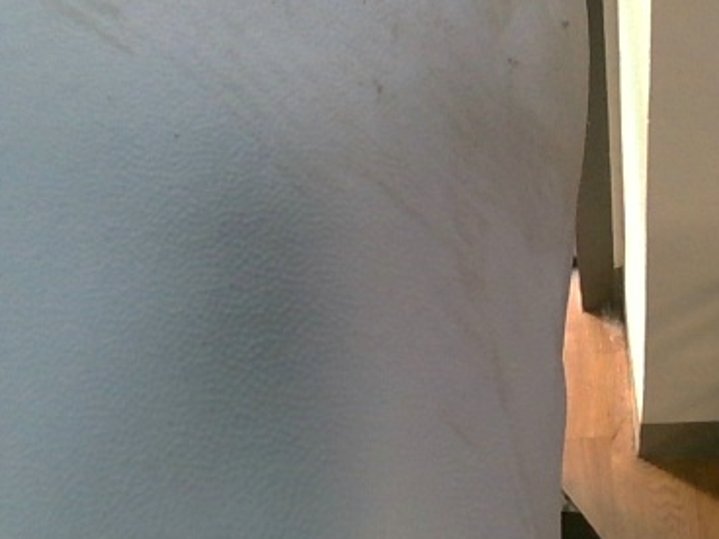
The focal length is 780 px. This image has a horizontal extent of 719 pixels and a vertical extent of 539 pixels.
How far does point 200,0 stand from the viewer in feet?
0.245

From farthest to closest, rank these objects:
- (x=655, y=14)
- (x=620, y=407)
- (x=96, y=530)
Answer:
(x=620, y=407) > (x=655, y=14) > (x=96, y=530)

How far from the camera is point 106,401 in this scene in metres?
0.067

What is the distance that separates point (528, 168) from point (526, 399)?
2.2cm

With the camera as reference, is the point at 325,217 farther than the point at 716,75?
No

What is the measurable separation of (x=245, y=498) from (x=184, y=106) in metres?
0.034

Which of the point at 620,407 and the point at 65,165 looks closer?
the point at 65,165

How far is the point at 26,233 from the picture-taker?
7.2 centimetres

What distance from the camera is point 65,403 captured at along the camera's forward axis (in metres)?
0.068

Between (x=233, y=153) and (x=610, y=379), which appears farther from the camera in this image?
(x=610, y=379)

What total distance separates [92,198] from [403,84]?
0.029m

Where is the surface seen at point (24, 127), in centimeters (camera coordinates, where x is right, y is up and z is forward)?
(-3.0, 1.2, 7.4)

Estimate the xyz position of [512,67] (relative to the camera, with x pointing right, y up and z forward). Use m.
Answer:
(0.015, 0.019, 0.075)

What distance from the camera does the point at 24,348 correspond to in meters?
0.069

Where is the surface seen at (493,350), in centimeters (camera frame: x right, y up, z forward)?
(1.2, -0.7, 7.1)

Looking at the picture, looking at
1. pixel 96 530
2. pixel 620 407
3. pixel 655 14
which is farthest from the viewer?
pixel 620 407

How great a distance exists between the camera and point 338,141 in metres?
0.071

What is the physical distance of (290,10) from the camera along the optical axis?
2.92 inches

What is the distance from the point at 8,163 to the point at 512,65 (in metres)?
0.047

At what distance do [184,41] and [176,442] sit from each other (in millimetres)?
35

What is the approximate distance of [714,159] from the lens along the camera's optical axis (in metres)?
0.484

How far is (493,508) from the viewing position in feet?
0.222
